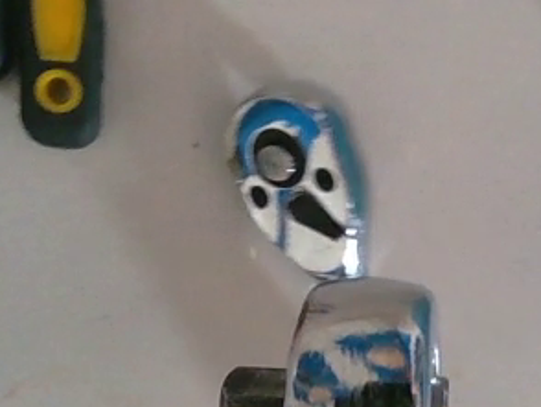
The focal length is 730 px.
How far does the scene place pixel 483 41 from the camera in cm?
17.3

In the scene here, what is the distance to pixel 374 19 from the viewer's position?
17.0cm

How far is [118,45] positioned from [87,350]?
6.9 cm

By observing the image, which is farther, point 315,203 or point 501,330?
point 501,330

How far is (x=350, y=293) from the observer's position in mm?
82

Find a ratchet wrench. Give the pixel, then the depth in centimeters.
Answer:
[361, 387], 7.1 centimeters

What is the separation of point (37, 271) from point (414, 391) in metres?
0.117

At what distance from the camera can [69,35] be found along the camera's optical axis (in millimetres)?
149

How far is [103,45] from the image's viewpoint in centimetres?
16.4

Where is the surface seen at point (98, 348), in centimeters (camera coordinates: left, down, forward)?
(3.9, 3.4, 17.1)

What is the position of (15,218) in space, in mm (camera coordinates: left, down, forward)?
(55, 4, 165)

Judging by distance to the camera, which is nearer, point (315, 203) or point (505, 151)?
point (315, 203)

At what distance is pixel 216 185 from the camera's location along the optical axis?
0.170 meters

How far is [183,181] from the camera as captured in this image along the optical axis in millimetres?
169

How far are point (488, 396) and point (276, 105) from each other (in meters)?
0.096

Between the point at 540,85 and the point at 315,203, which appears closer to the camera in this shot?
the point at 315,203

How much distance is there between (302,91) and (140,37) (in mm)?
37

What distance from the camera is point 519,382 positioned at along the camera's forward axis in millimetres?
185
